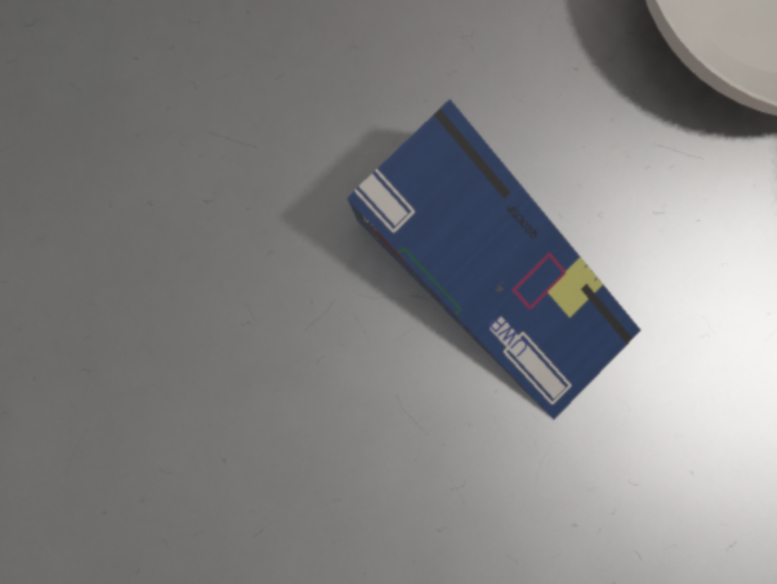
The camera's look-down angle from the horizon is 85 deg.
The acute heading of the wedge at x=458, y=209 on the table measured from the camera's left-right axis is 46 deg.
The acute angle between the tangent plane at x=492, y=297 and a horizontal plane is 26 deg.
